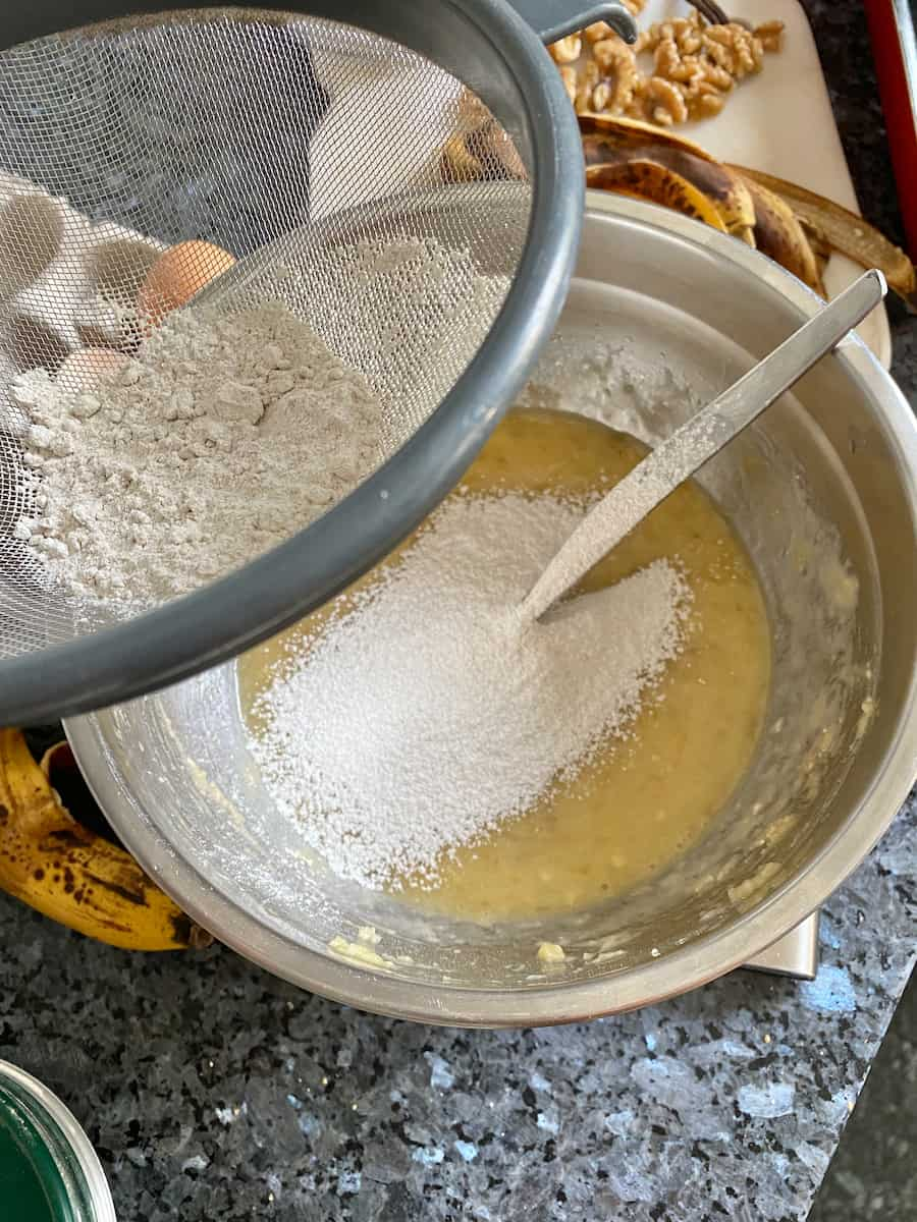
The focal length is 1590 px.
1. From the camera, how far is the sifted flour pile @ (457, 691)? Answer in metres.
0.543 m
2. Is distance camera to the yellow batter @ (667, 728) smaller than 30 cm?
No
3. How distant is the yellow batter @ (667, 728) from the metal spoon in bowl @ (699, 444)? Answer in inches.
4.0 in
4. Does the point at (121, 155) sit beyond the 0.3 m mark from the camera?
Yes
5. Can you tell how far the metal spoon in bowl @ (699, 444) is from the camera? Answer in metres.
0.510 m
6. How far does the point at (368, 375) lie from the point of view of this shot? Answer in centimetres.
46.7 cm
